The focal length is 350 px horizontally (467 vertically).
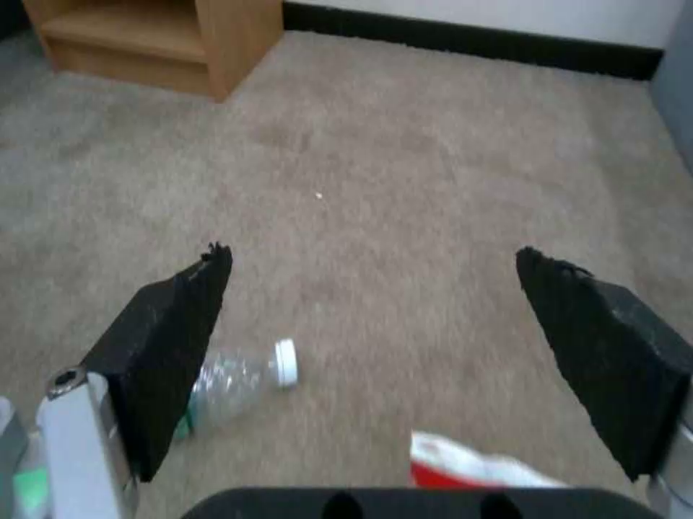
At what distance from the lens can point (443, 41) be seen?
31.56 inches

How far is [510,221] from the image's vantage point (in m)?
0.484

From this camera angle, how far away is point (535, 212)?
0.496 m

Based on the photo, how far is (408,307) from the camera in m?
0.399

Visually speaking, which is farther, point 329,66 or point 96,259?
point 329,66

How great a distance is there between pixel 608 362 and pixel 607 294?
1.3 cm

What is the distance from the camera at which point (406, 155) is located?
1.871ft

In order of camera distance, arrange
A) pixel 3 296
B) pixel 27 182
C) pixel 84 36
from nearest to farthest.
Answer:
1. pixel 3 296
2. pixel 27 182
3. pixel 84 36

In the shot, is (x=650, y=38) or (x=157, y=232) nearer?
(x=157, y=232)

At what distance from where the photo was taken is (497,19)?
0.753 m

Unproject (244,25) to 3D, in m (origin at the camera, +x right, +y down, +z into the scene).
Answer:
(-0.207, -0.355, 0.703)

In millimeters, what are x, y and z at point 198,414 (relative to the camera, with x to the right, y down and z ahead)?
(-128, 99, 300)

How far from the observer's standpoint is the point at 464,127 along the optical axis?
62.2 cm

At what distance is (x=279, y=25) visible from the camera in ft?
2.762

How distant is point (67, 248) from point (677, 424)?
566 mm

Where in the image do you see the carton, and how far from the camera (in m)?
(469, 464), 0.225 m

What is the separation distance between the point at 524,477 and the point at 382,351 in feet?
0.535
